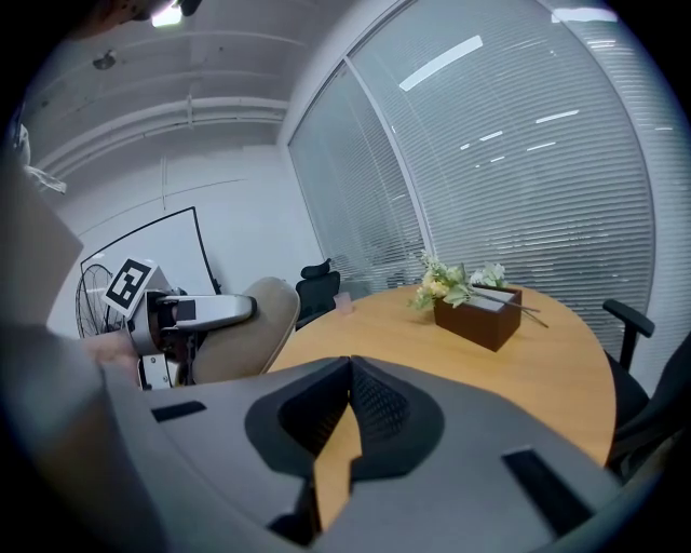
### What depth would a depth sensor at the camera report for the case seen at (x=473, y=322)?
30.3 cm

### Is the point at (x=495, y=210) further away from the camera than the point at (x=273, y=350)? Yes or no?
yes

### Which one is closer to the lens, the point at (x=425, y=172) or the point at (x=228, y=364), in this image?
the point at (x=228, y=364)

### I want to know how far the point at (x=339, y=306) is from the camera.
74.5 cm

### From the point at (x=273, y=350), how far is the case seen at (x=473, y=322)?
38.7 cm

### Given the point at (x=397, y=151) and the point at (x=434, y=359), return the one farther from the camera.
the point at (x=397, y=151)

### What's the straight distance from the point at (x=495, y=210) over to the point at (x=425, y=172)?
36.2 cm

